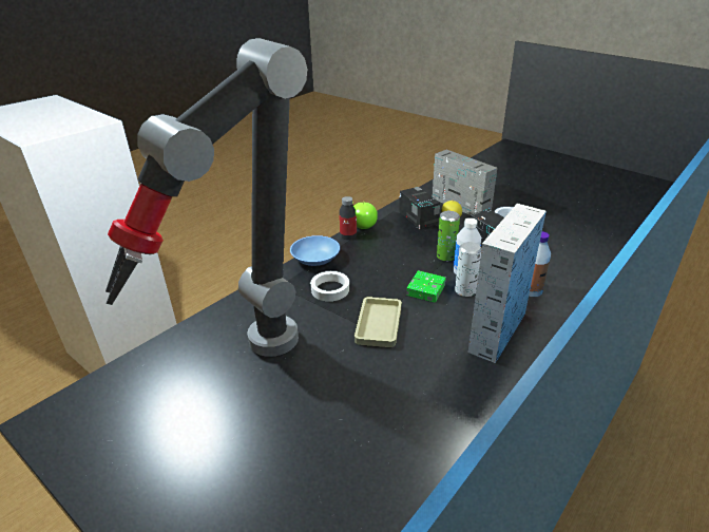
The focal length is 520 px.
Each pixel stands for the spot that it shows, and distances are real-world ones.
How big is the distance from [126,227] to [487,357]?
733 millimetres

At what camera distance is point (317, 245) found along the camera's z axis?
4.853 feet

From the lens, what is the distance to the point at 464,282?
126.0 cm

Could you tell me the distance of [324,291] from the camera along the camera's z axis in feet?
4.194

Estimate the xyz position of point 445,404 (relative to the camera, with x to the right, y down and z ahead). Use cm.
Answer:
(17.8, 27.0, 100.3)

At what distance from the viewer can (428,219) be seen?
5.142 ft

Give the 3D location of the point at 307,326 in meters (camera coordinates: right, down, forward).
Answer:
(-0.106, 0.140, 1.209)

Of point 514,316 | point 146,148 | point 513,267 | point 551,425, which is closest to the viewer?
point 146,148

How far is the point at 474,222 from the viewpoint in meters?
1.294

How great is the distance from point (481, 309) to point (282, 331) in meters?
0.425

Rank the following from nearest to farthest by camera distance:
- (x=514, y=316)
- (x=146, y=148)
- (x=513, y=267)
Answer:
(x=146, y=148), (x=513, y=267), (x=514, y=316)

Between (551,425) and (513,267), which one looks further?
(513,267)

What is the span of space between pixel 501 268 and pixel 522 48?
1393mm

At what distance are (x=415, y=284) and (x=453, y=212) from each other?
0.764 feet

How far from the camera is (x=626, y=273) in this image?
3.061 feet

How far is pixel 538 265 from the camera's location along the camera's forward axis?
1.228m

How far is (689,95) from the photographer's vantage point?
168.5cm

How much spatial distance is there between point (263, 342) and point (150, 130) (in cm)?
49.0

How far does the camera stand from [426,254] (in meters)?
1.452

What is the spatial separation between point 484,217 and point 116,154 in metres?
1.252

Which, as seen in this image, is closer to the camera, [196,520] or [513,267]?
[196,520]

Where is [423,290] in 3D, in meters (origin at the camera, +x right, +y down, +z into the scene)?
(0.171, 0.061, 1.271)
